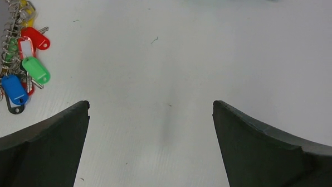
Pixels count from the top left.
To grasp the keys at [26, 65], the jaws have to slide left.
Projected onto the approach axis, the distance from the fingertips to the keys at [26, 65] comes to 142 millimetres.
